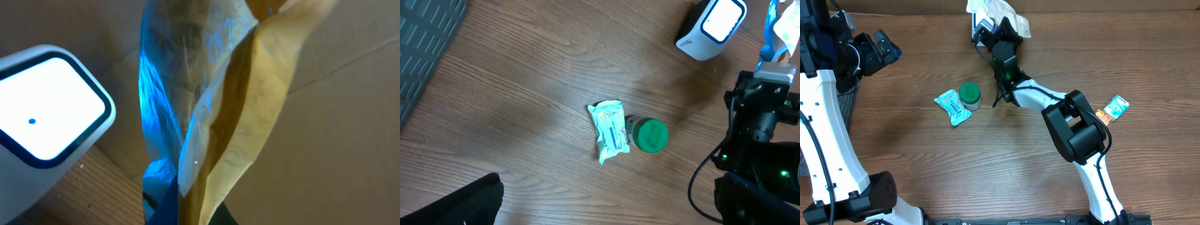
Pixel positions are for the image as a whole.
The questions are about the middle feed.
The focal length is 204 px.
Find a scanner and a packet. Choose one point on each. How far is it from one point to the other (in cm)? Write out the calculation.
Scanner: at (710, 28), depth ≈ 42.4 cm
Packet: at (609, 130), depth ≈ 41.7 cm
Difference across the image ≈ 30.2 cm
Depth difference = 42.4 - 41.7 = 0.7 cm
Total distance = √(difference across the image² + depth difference²) = √(30.2² + 0.7²) = 30.2 cm
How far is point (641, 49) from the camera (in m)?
0.459
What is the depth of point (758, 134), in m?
0.309
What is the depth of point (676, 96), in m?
0.491
